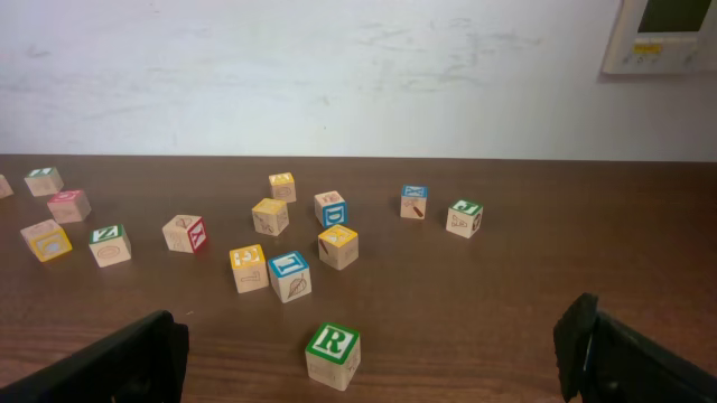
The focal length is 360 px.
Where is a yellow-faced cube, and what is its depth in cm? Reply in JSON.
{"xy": [43, 235], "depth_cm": 38.5}
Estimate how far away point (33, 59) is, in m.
0.579
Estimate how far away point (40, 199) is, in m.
0.515
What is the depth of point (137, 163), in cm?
62.3
